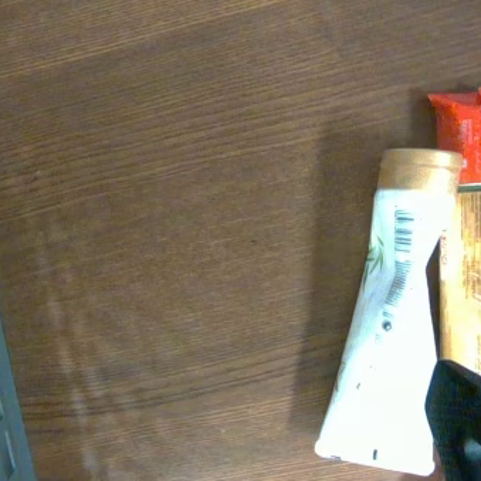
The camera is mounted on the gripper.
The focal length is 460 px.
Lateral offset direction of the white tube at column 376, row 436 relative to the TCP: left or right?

Right

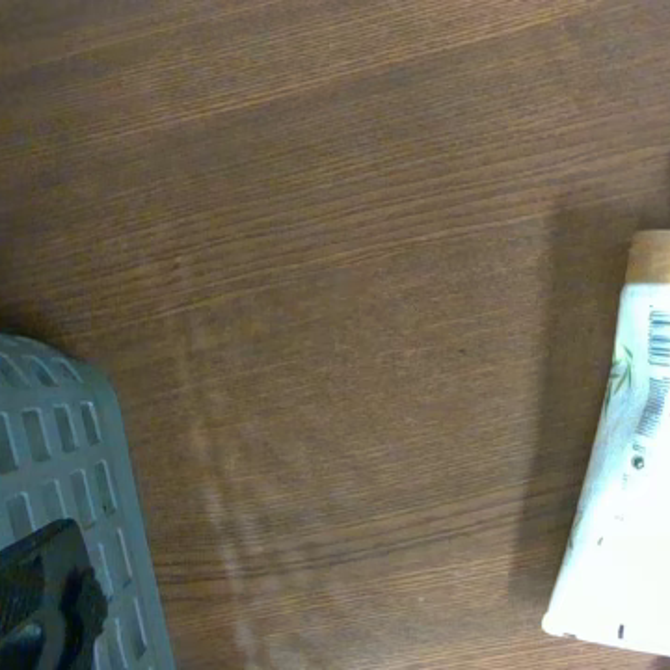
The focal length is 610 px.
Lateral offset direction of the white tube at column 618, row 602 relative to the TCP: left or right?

Right

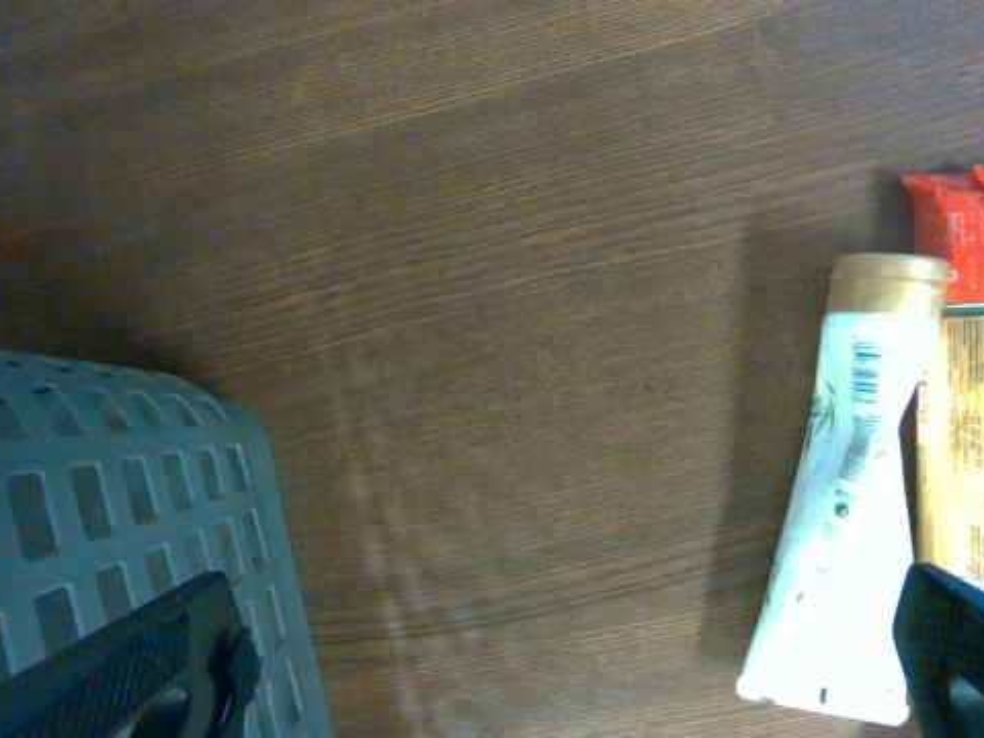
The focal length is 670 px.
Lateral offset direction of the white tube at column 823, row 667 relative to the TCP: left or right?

Right

